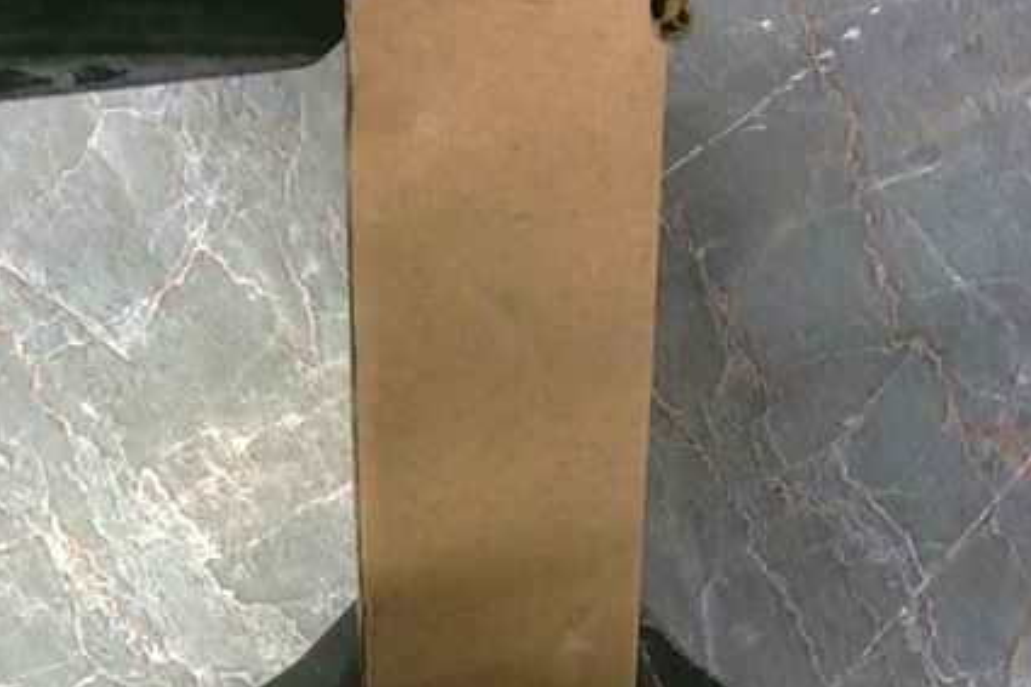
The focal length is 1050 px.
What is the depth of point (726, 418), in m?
0.172
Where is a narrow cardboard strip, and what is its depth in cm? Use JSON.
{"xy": [503, 37], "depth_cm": 8.0}
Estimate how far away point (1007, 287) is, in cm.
16.1
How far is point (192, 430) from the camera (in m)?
0.183
